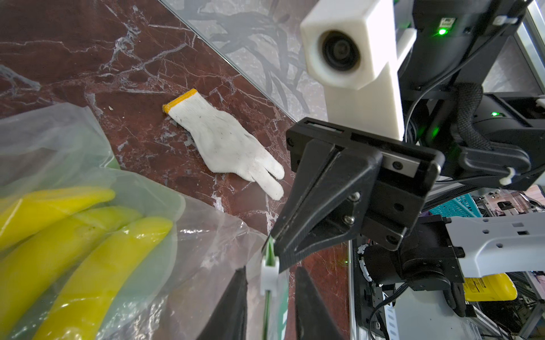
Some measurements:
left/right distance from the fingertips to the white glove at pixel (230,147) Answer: left: 0.063m
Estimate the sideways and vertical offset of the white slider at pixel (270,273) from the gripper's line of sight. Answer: left: 0.001m; up: 0.002m
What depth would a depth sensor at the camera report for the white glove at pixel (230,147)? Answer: about 0.291m
